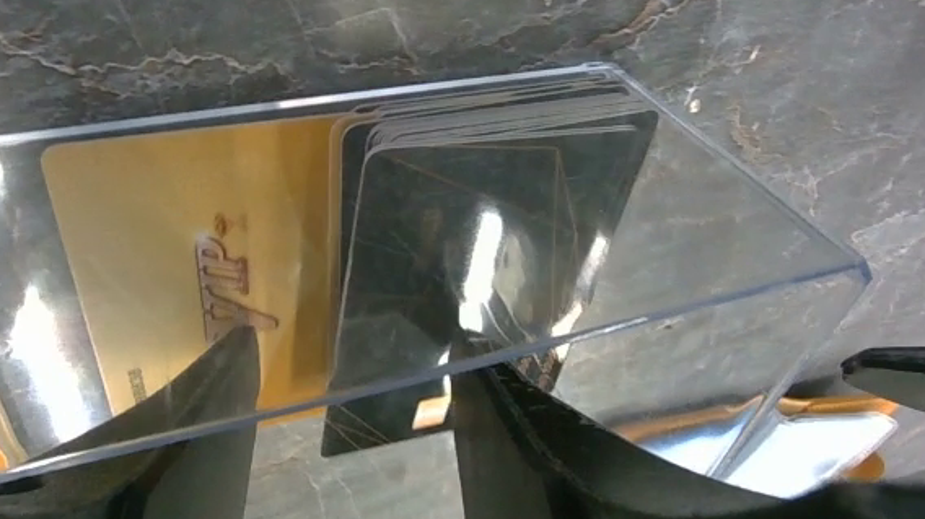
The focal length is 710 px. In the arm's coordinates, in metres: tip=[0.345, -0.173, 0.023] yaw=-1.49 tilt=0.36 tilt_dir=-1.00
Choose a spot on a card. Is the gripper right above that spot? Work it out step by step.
Card: pixel (191, 207)
Where the gripper would land: (331, 296)
Gap right in the picture ~ -0.027 m
Gap up in the picture ~ 0.037 m
Picture right, in the arm's axes = (cos(yaw), sin(yaw)) = (cos(-1.49), sin(-1.49)) = (0.081, -0.997)
Picture up, in the arm's axes = (-sin(yaw), cos(yaw)) = (0.997, 0.081)
Move = gap right * picture right + gap up * picture up = -0.027 * (0.081, -0.997) + 0.037 * (0.997, 0.081) = (0.035, 0.030) m
Target = tip + move = (0.345, -0.173) + (0.035, 0.030) = (0.380, -0.143) m
Distance to move = sqrt(0.035**2 + 0.030**2) = 0.046 m
Lined up (within 0.02 m)? 0.046 >= 0.02, so no
